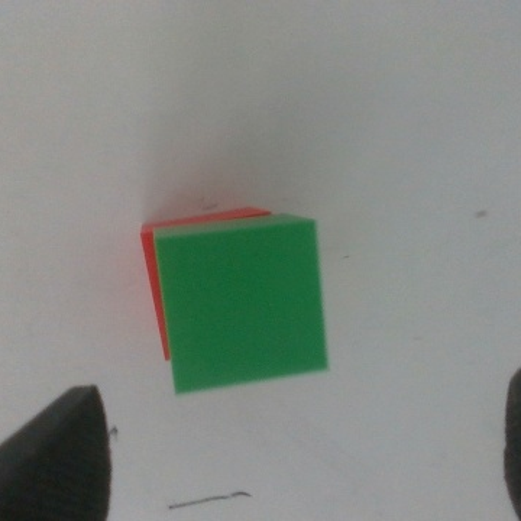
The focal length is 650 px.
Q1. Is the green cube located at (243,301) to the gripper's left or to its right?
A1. left

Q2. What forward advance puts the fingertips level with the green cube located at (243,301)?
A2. 6.5 cm

